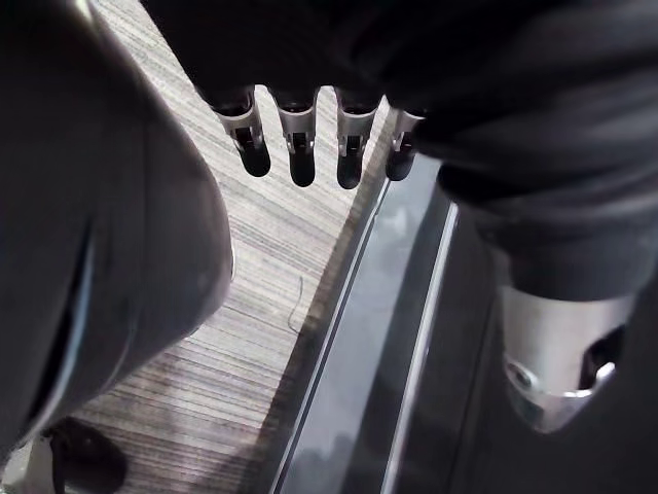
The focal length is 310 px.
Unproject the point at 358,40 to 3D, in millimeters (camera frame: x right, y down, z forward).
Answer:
(4, -42, 61)

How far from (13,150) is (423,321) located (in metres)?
0.56

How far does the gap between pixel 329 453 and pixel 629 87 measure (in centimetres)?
53.6

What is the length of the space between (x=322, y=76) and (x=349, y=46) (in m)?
0.01

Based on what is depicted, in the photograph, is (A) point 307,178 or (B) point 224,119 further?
(A) point 307,178

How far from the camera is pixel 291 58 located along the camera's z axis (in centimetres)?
7.2

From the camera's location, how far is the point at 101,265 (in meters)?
0.12

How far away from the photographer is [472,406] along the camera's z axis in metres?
0.59

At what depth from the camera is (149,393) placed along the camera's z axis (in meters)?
0.49

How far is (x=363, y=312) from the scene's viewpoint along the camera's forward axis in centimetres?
52.5

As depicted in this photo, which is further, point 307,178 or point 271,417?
point 271,417

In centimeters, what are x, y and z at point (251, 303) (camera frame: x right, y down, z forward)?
(-16.0, 8.5, 58.0)

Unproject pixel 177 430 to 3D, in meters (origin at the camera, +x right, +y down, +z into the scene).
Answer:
(-0.259, 0.280, 0.507)

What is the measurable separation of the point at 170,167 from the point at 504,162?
0.15 meters

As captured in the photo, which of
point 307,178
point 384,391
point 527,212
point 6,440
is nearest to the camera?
point 527,212

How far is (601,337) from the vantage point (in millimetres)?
73

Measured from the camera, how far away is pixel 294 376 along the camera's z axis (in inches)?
23.61

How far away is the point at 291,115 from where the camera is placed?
126 mm

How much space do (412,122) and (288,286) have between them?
0.54 m

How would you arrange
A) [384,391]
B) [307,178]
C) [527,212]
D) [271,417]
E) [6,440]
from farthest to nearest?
[271,417], [384,391], [307,178], [6,440], [527,212]

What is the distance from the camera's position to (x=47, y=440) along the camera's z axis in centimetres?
41.7

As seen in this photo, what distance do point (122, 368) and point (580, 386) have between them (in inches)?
7.45

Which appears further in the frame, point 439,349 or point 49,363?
point 439,349
